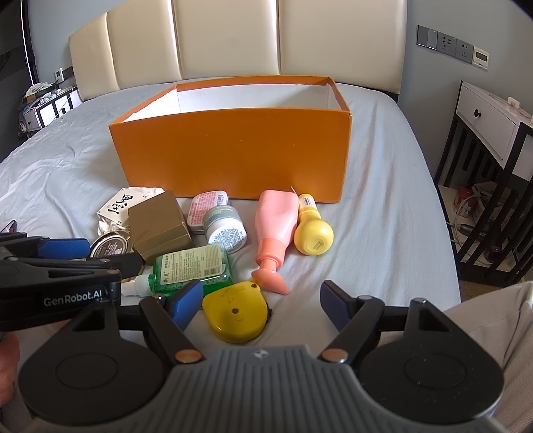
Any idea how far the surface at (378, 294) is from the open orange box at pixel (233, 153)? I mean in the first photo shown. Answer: 0.208 m
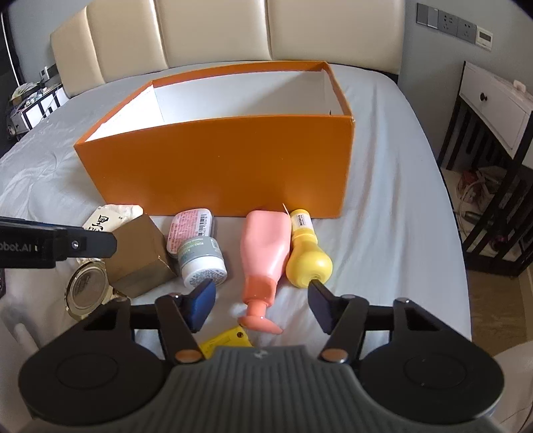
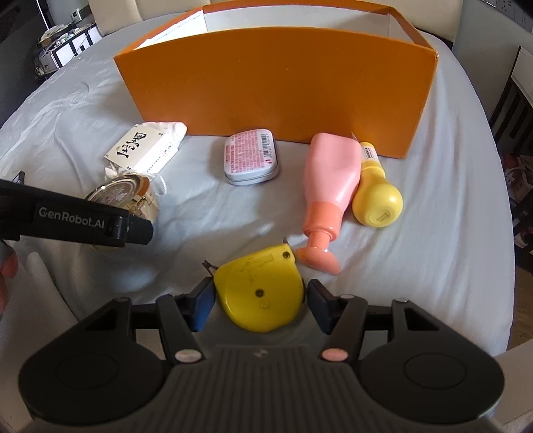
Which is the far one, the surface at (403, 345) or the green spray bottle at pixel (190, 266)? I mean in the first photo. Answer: the green spray bottle at pixel (190, 266)
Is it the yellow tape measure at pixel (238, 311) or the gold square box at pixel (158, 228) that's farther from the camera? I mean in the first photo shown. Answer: the gold square box
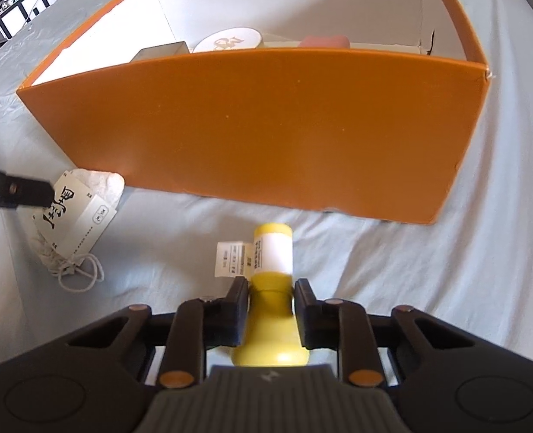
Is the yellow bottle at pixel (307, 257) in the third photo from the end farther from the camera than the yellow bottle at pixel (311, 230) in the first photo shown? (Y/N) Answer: N
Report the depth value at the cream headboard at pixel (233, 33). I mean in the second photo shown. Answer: 0.709 m
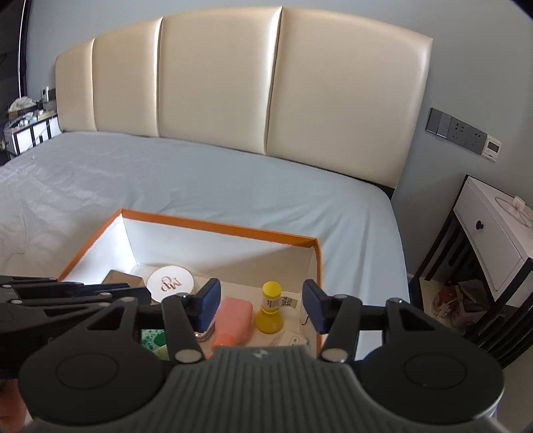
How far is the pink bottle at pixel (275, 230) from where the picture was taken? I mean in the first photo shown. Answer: 0.228 m
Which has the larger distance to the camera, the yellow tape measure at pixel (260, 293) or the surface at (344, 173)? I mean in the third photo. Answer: the surface at (344, 173)
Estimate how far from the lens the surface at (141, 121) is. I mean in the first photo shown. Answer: 0.247 m
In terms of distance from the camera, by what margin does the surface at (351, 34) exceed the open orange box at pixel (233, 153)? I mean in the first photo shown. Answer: 0.372 m
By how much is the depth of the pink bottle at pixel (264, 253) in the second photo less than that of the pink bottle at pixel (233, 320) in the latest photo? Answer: 0.089 m
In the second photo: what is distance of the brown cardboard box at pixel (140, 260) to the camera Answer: 0.199 m
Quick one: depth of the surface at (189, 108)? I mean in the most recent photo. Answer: 0.815 m
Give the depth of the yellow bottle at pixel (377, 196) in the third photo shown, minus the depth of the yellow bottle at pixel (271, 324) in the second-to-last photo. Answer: 0.033 m
